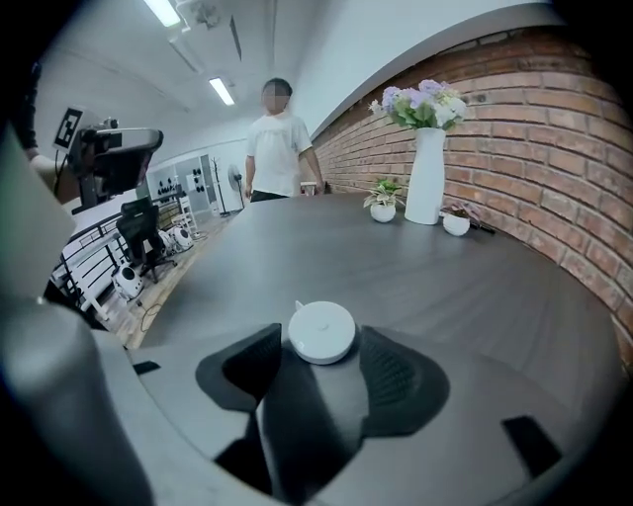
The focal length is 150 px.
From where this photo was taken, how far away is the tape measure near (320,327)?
approximately 97mm
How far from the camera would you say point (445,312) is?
approximately 114mm
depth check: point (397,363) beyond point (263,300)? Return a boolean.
false
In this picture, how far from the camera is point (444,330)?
approximately 98mm
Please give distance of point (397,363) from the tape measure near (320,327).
approximately 54mm
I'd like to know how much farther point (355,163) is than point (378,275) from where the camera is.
approximately 915mm
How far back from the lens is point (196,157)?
approximately 3103mm
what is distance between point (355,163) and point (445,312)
approximately 1273mm
